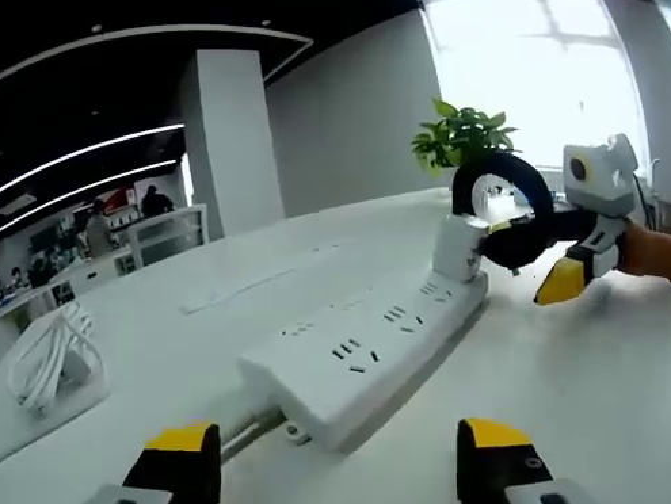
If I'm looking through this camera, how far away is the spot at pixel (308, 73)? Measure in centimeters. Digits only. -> 290.7
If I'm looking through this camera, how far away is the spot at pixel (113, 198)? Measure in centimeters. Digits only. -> 398.6
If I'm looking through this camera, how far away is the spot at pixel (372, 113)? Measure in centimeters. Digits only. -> 255.7
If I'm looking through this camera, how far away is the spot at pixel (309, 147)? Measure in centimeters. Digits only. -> 320.7
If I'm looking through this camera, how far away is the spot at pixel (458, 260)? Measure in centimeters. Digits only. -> 20.9
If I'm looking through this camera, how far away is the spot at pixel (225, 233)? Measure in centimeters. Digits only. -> 259.0
